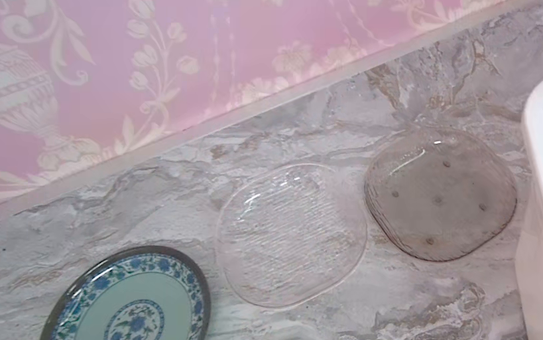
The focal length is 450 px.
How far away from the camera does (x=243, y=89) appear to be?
1.954 ft

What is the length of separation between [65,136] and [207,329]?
0.28 meters

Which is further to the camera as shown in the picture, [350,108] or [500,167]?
[350,108]

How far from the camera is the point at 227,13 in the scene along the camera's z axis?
1.715ft

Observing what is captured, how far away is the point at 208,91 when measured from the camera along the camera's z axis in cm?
58.5

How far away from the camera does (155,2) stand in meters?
0.50

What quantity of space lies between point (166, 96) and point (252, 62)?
0.345 ft

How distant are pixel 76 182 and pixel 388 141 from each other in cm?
35.7

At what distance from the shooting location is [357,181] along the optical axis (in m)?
0.48

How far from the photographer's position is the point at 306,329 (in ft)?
1.30

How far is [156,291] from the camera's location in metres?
0.46

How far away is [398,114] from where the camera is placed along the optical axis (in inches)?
20.33

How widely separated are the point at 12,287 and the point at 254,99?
315 mm

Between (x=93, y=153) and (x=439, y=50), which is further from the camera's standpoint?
(x=93, y=153)

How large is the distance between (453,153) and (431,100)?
0.265 ft

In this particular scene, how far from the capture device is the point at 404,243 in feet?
1.37

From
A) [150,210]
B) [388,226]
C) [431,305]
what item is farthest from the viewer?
[150,210]

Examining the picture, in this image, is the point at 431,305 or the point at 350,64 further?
the point at 350,64

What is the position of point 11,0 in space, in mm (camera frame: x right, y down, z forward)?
(-216, -135, 472)

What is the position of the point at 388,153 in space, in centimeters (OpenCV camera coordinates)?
(13.2, -1.7, 48.7)

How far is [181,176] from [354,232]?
21.3 centimetres

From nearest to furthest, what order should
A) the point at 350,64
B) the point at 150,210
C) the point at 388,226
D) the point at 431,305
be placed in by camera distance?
the point at 431,305
the point at 388,226
the point at 150,210
the point at 350,64

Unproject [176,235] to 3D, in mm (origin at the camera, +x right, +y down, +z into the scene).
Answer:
(-92, 65, 500)
